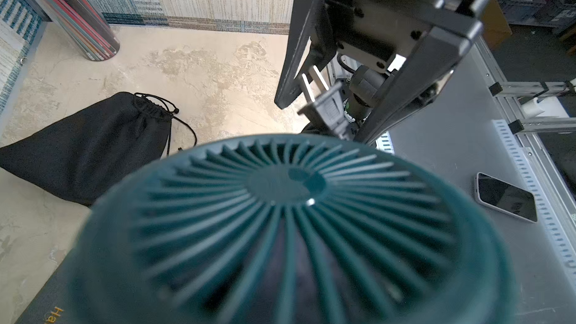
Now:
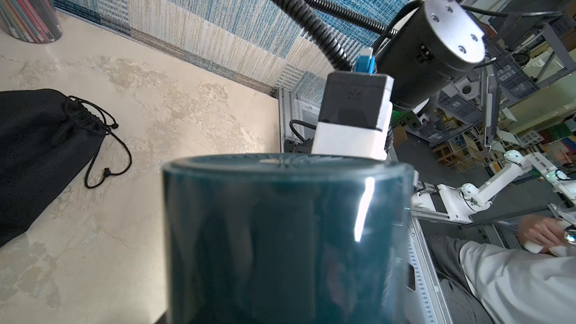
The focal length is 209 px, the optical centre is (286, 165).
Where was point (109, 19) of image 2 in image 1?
[148, 16]
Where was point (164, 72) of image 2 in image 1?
[203, 48]
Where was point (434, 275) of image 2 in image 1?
[570, 201]
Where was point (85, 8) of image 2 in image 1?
[129, 14]
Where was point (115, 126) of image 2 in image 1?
[177, 110]
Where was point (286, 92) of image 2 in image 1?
hidden
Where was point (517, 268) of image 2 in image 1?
out of view
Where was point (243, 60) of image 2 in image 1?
[272, 5]
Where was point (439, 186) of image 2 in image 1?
[574, 81]
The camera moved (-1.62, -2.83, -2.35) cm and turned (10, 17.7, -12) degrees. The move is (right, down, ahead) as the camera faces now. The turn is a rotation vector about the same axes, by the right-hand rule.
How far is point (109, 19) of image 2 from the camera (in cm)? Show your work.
Same point in image 1: (148, 16)
Lens distortion: small, but non-square pixels can throw off triangulation
Depth ≈ 54.3 cm
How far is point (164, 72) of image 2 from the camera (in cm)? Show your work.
Same point in image 1: (203, 48)
Lens distortion: small, but non-square pixels can throw off triangulation
Depth ≈ 53.2 cm
